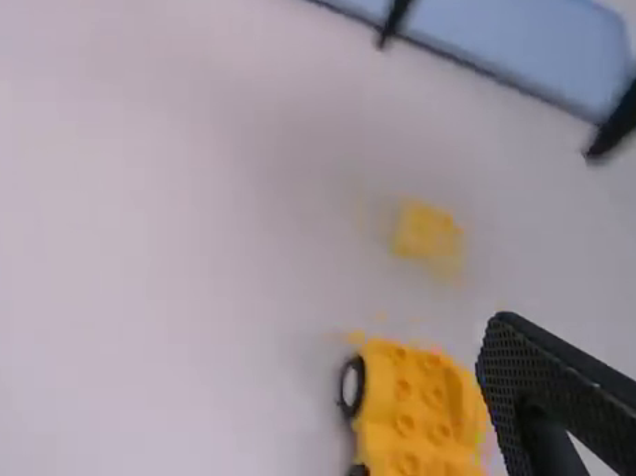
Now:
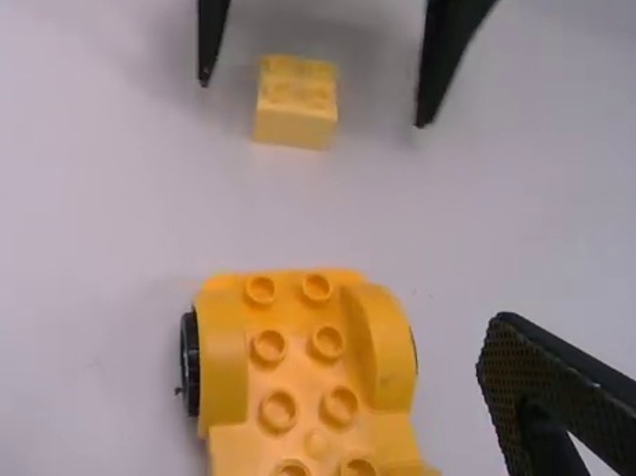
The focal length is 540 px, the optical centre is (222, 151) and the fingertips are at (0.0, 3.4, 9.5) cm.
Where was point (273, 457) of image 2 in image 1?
[400, 449]
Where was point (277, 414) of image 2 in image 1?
[404, 427]
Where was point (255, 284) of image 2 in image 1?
[396, 351]
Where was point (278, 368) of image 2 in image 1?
[406, 401]
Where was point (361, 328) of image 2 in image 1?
[455, 394]
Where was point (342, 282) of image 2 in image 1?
[447, 365]
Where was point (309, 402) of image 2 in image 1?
[422, 425]
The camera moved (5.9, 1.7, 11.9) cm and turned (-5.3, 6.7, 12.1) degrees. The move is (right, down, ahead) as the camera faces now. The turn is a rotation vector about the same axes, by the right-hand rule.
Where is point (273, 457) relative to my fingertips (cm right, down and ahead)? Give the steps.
In image 1: (400, 449)
Lens distortion: small
Corrected for the turn = (400, 449) rotated by (5.3, -6.7, -12.1) degrees = (375, 345)
Parallax in y = 345 - 457 = -112 px
Pixels from centre = 345 - 151 = 194 px
Depth = (focal length · move down - pixels from centre · move ahead) / parallax = (540 · 1.7 - 194 · 11.9) / (-112) = (918 - 2308.6) / (-112) = -1390.6 / (-112) = 12.4 cm
Right of the camera = (x - centre x) · depth / focal length = (273 - 222) · 12.4 / 540 = 1.2 cm
Down from the camera = (y - centre y) · depth / focal length = (457 - 151) · 12.4 / 540 = 7.0 cm
Offset = (right, down, depth) - fingertips = (1.2, 7.0, 12.4) - (0.0, 3.4, 9.5) = (1.2, 3.6, 2.9) cm
Between the fingers? no
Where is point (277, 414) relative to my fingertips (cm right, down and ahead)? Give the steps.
In image 1: (404, 427)
Lens distortion: small
Corrected for the turn = (404, 427) rotated by (5.3, -6.7, -12.1) degrees = (375, 324)
Parallax in x = 375 - 277 = 98 px
Pixels from centre = 375 - 222 = 153 px
Depth = (focal length · move right - pixels from centre · move ahead) / parallax = (540 · 5.9 - 153 · 11.9) / 98 = (3186 - 1820.7) / 98 = 1365.3 / 98 = 13.9 cm
Right of the camera = (x - centre x) · depth / focal length = (277 - 222) · 13.9 / 540 = 1.4 cm
Down from the camera = (y - centre y) · depth / focal length = (414 - 151) · 13.9 / 540 = 6.8 cm
Offset = (right, down, depth) - fingertips = (1.4, 6.8, 13.9) - (0.0, 3.4, 9.5) = (1.4, 3.4, 4.4) cm
Between the fingers? no
